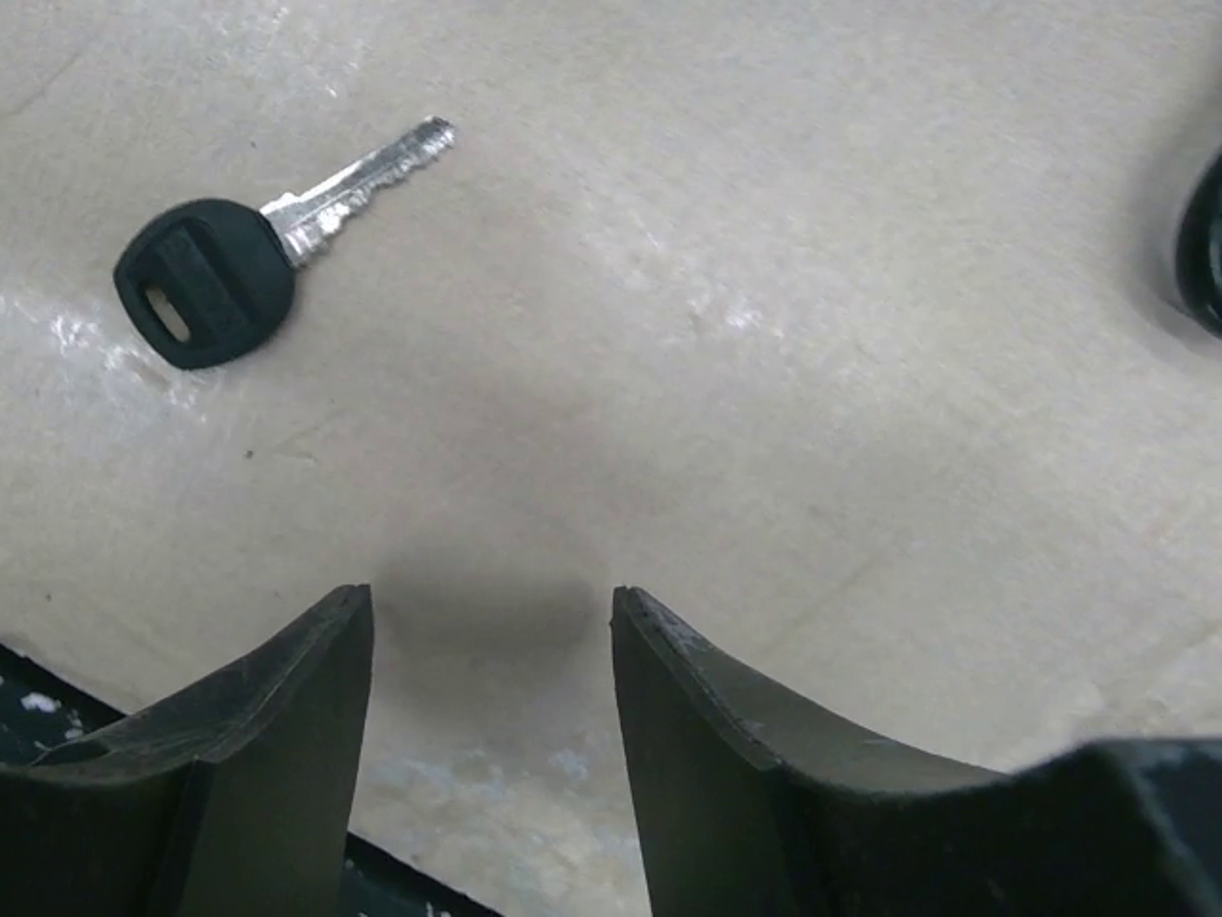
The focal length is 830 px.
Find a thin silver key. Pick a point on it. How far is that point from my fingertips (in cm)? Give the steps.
Where the fingertips would meet: pixel (491, 617), depth ≈ 14.8 cm
Thin silver key: pixel (310, 214), depth ≈ 14.3 cm
Ahead = object depth − fingertip depth = 14.3 − 14.8 = -0.5 cm
Right of the fingertips ≈ -3.1 cm
Down from the fingertips ≈ -7.0 cm
Total distance = √(ahead² + right² + down²) = √((-0.5)² + (-3.1)² + (-7.0)²) = 7.7 cm
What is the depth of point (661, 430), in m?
0.153
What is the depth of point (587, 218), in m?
0.144
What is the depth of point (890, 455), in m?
0.155
